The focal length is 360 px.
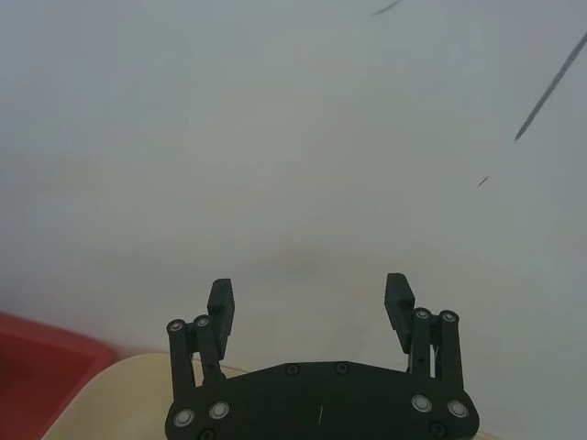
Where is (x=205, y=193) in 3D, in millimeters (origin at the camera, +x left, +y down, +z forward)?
(53, -16, 214)

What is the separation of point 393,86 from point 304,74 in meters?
0.040

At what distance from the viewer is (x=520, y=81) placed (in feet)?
0.470

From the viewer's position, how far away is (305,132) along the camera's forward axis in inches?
6.99

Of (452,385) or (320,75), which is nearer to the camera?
(452,385)

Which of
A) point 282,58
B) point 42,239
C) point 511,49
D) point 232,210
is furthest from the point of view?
point 42,239

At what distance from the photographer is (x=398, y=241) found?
205 millimetres

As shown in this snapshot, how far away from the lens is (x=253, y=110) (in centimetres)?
17.8

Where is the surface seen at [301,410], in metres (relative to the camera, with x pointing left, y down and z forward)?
(-0.002, 0.052, 0.098)

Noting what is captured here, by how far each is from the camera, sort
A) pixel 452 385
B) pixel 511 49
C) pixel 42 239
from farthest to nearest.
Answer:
pixel 42 239 > pixel 511 49 > pixel 452 385

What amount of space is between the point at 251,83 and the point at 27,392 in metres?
0.354

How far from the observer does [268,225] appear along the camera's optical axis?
21.7 centimetres

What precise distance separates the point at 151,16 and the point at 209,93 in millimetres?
42

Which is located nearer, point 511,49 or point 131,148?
point 511,49

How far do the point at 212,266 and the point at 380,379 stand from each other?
0.162 m

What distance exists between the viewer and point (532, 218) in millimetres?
182

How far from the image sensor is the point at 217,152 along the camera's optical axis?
197 millimetres

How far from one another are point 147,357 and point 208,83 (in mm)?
230

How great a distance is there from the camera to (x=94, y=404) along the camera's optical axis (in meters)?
0.282

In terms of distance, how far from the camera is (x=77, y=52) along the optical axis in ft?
0.606

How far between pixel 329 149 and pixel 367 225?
50 millimetres

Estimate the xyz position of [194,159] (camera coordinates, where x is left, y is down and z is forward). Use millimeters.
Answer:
(56, -34, 203)

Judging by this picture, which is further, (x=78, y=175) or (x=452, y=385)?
(x=78, y=175)
